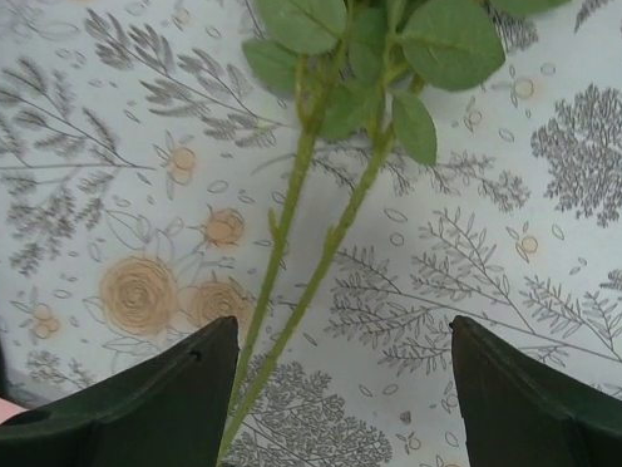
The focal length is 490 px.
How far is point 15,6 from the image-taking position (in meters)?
0.256

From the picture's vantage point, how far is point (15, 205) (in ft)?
0.845

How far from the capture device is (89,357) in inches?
9.97

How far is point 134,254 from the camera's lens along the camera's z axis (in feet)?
0.819

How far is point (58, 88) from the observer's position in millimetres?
254

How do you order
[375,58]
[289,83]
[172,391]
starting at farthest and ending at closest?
1. [289,83]
2. [375,58]
3. [172,391]

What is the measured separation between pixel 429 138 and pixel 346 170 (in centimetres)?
5.0

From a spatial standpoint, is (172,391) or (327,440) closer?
(172,391)

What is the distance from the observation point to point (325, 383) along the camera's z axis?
0.237m

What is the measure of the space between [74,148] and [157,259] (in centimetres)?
6.8

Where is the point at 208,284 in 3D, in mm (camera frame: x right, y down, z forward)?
(-50, 25, 245)

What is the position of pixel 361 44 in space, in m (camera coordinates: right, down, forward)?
(0.021, -0.076, 0.203)

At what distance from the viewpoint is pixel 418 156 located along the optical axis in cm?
19.9

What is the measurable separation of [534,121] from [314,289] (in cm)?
13.0

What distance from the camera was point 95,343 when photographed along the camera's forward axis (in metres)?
0.253

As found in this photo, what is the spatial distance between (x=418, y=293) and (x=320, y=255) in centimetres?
5.0

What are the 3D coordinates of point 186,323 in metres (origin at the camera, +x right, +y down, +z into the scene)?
(-0.061, 0.045, 0.246)

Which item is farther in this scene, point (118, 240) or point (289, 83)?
point (118, 240)

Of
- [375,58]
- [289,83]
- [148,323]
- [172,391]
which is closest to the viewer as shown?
[172,391]

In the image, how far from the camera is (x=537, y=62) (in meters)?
0.223

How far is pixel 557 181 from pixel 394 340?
107mm

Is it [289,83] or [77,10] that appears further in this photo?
[77,10]

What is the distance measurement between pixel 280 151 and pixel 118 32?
98 mm
